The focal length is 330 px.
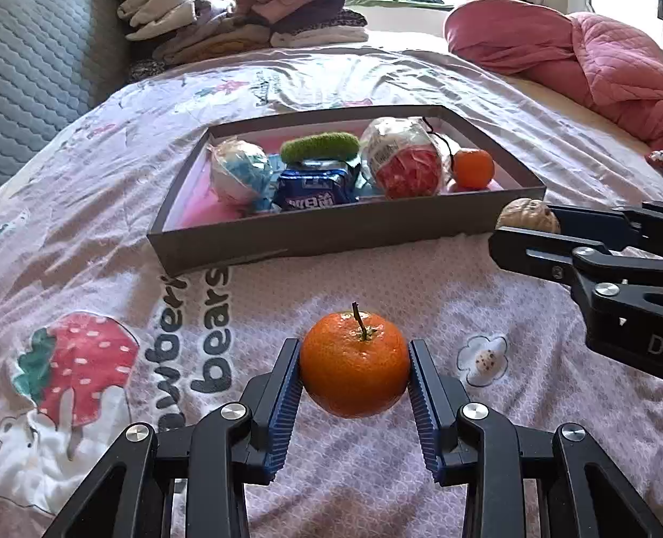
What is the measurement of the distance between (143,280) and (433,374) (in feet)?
0.70

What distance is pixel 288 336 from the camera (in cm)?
17.6

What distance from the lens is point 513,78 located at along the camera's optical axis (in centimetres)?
66.8

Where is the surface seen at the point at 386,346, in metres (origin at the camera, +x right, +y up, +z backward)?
(0.017, -0.025, -0.102)

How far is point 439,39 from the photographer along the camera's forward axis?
1.18 m

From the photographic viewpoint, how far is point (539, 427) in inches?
4.94

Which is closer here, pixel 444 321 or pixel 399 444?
pixel 399 444

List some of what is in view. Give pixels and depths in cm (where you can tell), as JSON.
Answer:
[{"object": "walnut", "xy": [527, 216], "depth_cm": 12.6}, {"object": "pink quilt", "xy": [632, 73]}, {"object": "orange tangerine", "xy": [354, 363], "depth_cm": 9.8}]

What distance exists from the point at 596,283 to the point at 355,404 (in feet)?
0.28

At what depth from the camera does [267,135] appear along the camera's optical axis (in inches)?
14.85

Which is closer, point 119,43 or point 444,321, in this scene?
point 444,321

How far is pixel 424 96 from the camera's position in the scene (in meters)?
0.50

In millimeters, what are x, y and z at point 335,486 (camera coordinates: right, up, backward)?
(0, -92, -118)

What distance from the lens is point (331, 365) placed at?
0.325 feet

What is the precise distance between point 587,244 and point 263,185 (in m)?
0.21

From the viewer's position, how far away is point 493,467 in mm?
55

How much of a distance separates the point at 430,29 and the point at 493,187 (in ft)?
9.86
